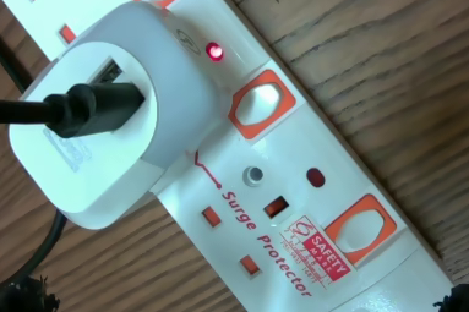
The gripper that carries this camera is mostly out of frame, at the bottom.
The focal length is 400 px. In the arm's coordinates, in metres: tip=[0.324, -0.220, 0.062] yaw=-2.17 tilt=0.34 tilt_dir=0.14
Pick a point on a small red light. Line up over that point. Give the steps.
Small red light: at (214, 49)
Where the gripper would land: (285, 237)
Gap right in the picture ≈ -0.026 m
Gap up in the picture ≈ 0.063 m
Picture right, in the arm's axes = (cos(yaw), sin(yaw)) = (cos(-2.17), sin(-2.17)) = (-0.564, -0.826)
Picture up, in the arm's axes = (-sin(yaw), cos(yaw)) = (0.826, -0.564)
Move = gap right * picture right + gap up * picture up = -0.026 * (-0.564, -0.826) + 0.063 * (0.826, -0.564) = (0.067, -0.014) m
Goal = tip + move = (0.324, -0.220) + (0.067, -0.014) = (0.391, -0.234) m
Length of the move = sqrt(0.067^2 + (-0.014)^2) = 0.068 m
Lined up before moving (within 0.02 m)? 0.068 >= 0.02, so no
